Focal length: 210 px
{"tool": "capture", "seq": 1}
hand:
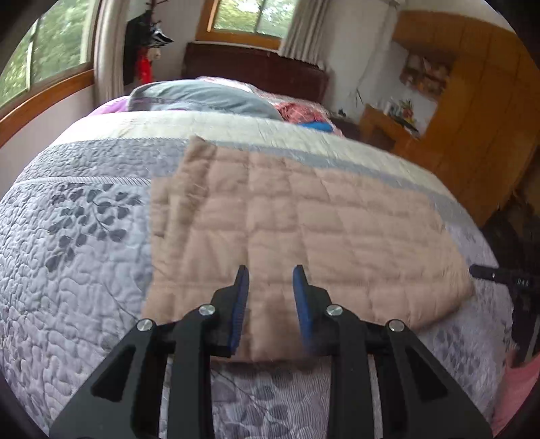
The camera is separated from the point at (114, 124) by 14.6 inches.
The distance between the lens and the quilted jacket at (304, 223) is 8.3 inches.
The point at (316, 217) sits 8.7 inches from the camera.
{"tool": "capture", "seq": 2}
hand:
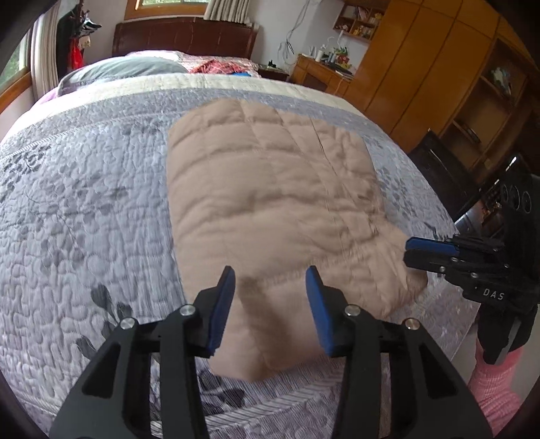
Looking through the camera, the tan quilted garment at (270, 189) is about 6.7 inches away.
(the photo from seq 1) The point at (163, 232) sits 6.8 inches from the camera.
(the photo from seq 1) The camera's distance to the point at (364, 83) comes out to 84.5 inches.
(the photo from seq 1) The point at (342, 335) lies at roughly 2.5 inches from the camera.
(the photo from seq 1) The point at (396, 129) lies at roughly 74.2 inches from the camera.
